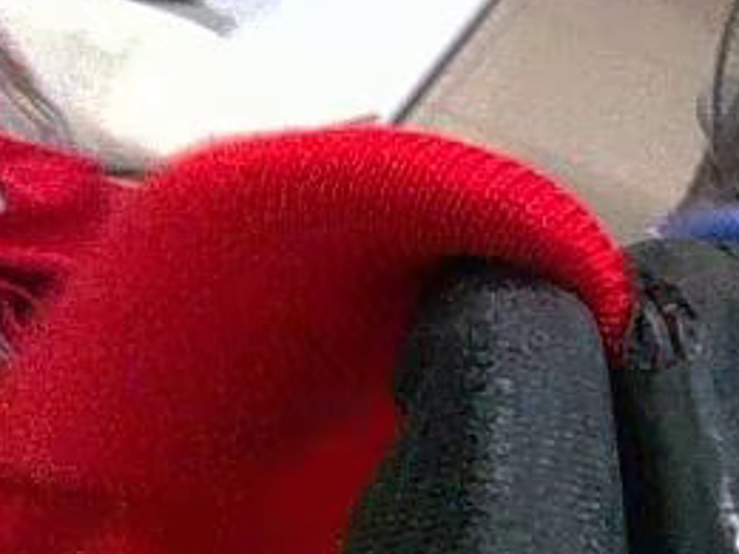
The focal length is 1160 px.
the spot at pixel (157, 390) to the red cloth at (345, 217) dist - 28 millimetres
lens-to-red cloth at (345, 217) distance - 84 millimetres
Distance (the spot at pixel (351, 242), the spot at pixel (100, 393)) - 32 millimetres
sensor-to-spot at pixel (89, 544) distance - 117 millimetres
